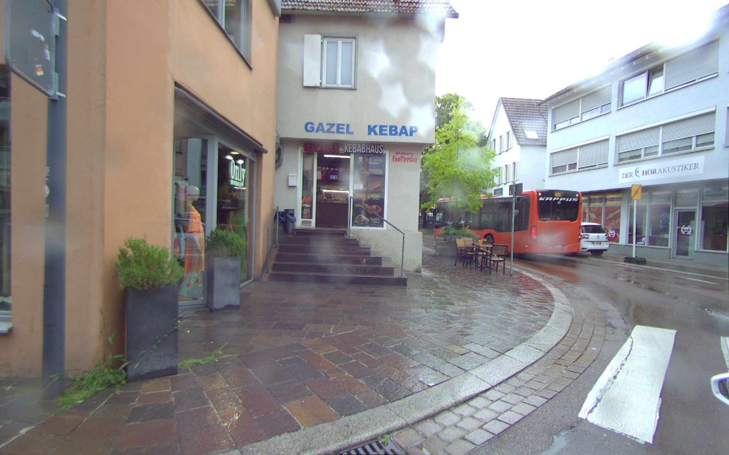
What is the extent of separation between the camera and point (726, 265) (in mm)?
14086

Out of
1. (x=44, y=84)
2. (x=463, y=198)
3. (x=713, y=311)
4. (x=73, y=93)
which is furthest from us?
(x=463, y=198)

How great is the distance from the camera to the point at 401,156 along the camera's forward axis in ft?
34.1

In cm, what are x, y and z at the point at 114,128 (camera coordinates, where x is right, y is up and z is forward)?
(-229, 89, 339)

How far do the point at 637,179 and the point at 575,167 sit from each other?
233 inches

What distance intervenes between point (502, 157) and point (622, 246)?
13.7 meters

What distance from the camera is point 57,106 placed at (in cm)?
318

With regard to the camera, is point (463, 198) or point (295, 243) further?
point (463, 198)

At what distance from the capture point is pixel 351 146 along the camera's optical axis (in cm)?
1032

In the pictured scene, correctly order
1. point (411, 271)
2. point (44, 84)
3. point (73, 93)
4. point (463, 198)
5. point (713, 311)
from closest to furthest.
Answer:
point (44, 84) → point (73, 93) → point (713, 311) → point (411, 271) → point (463, 198)

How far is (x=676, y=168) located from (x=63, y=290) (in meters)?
20.0

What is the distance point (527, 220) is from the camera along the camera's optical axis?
16.3m

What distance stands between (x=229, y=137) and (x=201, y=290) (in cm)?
256

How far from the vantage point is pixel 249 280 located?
8.09 metres

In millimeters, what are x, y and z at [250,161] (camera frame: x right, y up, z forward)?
(-2525, 1431, 8080)

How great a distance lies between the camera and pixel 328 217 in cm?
1419

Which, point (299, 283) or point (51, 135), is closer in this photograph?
point (51, 135)

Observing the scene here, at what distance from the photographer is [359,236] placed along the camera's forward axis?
10.4m

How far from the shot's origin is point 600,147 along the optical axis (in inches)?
790

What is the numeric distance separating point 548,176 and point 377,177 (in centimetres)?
1776

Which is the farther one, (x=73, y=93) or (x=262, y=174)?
(x=262, y=174)

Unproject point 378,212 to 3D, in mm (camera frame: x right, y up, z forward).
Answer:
(318, 473, 10489)

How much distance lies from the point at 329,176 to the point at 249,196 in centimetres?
668
